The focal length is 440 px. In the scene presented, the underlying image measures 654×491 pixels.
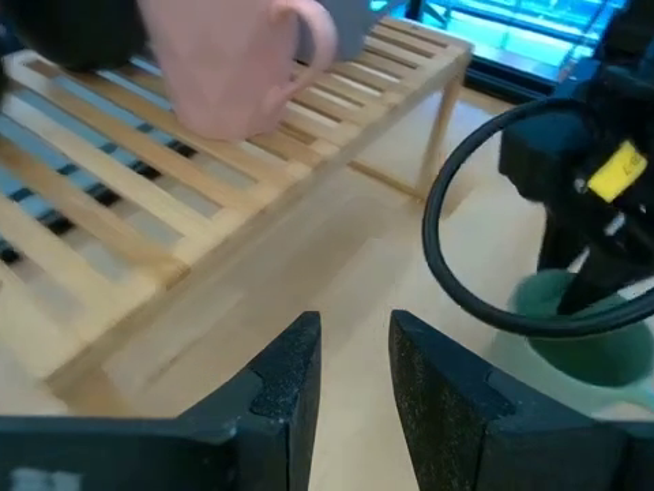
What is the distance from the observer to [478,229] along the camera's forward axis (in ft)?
1.548

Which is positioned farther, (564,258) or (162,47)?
(564,258)

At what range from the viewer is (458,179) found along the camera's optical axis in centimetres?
52.6

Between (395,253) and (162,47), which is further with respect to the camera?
(395,253)

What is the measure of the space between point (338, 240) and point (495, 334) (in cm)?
16.9

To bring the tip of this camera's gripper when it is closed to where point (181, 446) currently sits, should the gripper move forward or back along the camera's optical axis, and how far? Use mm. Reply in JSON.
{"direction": "back", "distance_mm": 75}

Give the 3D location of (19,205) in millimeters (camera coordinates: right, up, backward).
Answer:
(-154, 20, -214)

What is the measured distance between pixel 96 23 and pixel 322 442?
31.2cm

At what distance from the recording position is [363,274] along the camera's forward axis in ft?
1.373

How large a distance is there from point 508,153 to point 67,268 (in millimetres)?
232

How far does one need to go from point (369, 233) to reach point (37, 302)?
324 millimetres

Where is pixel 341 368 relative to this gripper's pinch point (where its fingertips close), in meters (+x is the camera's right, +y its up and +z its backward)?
(0.005, -0.078, -0.242)

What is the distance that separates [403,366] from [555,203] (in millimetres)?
190

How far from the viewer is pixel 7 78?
233mm

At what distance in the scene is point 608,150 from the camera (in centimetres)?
22.3

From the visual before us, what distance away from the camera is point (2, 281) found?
18.4cm

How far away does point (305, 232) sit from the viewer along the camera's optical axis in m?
0.451

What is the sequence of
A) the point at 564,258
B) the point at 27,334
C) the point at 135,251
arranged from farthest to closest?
the point at 564,258
the point at 135,251
the point at 27,334

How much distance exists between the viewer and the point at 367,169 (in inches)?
20.60

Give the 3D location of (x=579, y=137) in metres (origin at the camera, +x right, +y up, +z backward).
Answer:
(0.129, 0.055, -0.229)

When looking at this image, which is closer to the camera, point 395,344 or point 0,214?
point 395,344

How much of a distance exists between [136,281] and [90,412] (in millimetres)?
62

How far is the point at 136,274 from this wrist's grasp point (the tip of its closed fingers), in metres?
0.123

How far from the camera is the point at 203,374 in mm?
338

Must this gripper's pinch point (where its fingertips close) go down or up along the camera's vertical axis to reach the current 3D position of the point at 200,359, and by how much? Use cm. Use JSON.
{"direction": "down", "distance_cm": 7.0}

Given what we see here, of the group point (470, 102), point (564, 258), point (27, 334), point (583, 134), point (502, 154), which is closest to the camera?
point (27, 334)

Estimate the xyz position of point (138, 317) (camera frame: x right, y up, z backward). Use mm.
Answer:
(-81, -31, -185)
